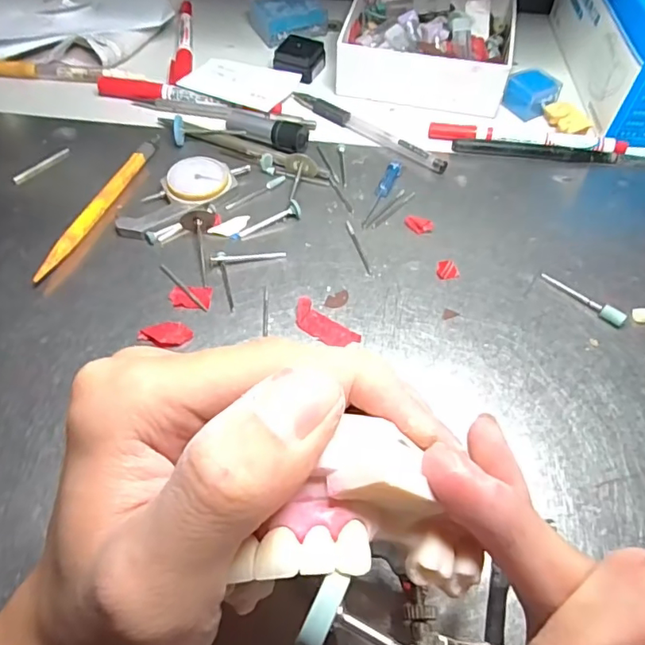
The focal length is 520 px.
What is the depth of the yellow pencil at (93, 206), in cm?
32.0
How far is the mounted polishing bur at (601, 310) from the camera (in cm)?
28.6
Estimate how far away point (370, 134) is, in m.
0.369
